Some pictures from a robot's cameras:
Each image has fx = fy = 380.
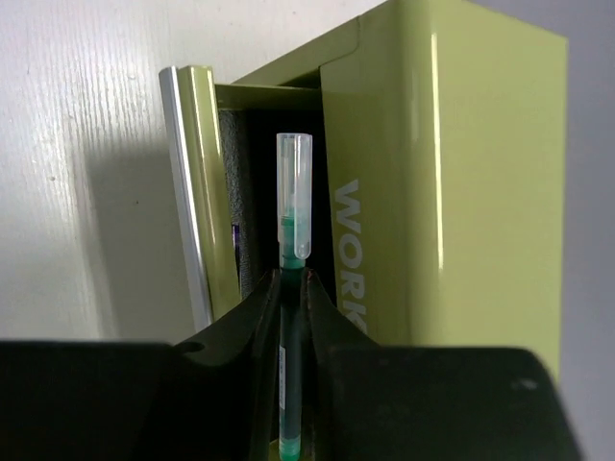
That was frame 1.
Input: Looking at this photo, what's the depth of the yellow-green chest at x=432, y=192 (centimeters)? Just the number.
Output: 15.5
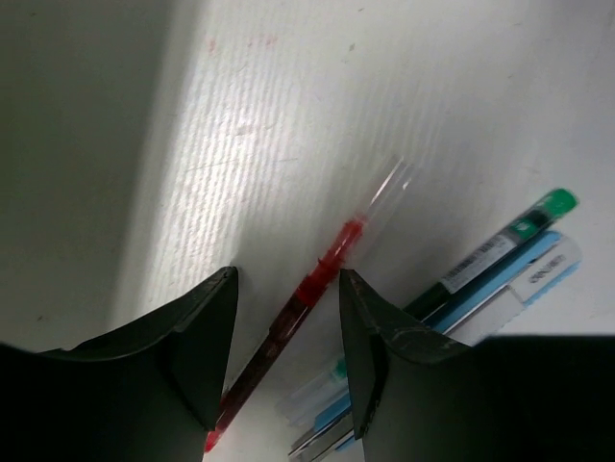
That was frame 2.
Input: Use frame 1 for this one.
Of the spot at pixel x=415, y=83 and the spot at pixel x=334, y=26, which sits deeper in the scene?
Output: spot at pixel x=334, y=26
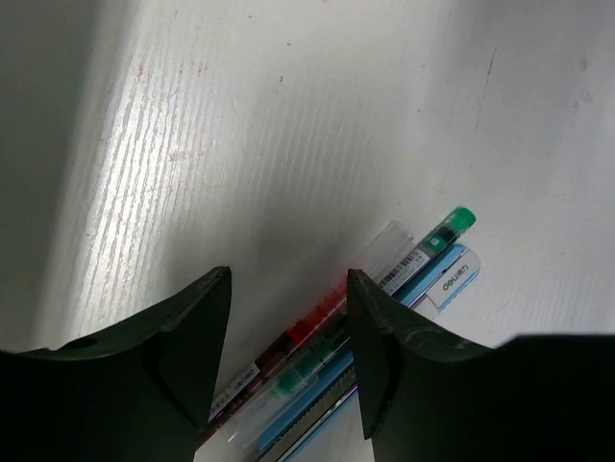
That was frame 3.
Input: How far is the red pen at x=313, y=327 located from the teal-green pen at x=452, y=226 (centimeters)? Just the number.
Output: 7.6
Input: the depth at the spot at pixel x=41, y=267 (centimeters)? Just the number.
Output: 13.6
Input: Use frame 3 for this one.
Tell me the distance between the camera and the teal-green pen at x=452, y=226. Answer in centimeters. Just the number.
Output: 16.7
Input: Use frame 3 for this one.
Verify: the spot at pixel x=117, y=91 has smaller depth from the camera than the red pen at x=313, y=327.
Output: Yes.
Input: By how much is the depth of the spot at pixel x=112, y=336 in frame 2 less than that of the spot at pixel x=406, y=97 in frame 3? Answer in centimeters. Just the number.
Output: 8.2
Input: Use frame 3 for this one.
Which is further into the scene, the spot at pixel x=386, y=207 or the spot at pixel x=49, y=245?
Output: spot at pixel x=386, y=207
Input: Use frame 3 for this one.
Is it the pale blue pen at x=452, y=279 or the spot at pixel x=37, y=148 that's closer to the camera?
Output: spot at pixel x=37, y=148
